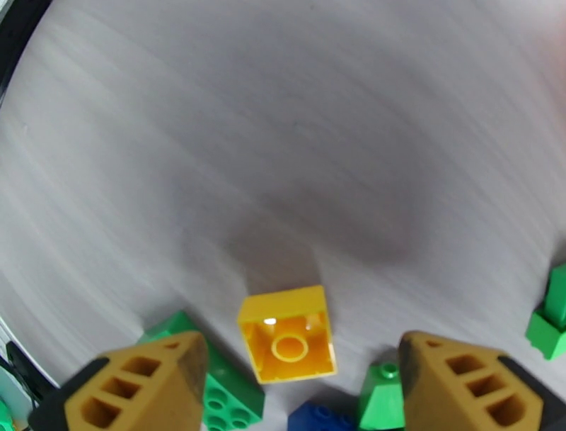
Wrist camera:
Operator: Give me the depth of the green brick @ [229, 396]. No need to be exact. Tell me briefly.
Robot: Around 11 centimeters.
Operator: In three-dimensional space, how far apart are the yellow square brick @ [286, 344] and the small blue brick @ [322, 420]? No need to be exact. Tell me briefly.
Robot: 6 centimeters or so.
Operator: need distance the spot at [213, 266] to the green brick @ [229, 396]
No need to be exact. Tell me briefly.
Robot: Roughly 6 centimeters in a straight line.
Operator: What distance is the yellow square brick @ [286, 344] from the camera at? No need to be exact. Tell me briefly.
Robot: 11 centimeters.
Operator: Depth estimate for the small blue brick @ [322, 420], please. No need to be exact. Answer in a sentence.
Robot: I'd estimate 12 centimeters.
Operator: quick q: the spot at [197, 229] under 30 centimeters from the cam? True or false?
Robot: True.
